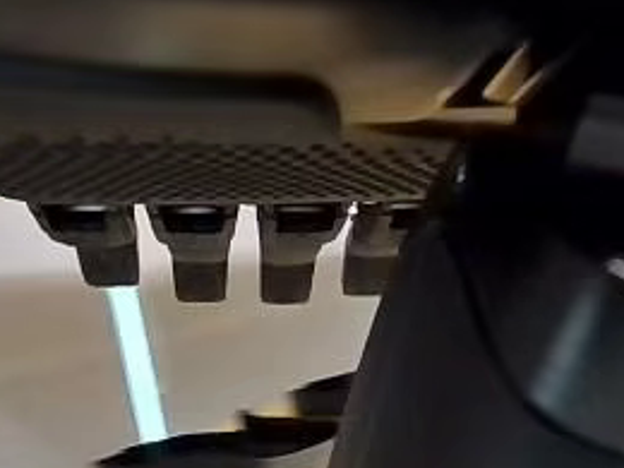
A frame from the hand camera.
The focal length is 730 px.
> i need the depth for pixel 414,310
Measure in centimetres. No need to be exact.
7
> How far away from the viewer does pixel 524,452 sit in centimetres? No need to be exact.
6
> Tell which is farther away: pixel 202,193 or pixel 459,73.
pixel 202,193
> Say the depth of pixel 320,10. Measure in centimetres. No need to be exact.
6
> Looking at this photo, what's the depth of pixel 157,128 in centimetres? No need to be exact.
7
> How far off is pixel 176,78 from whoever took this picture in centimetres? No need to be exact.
6
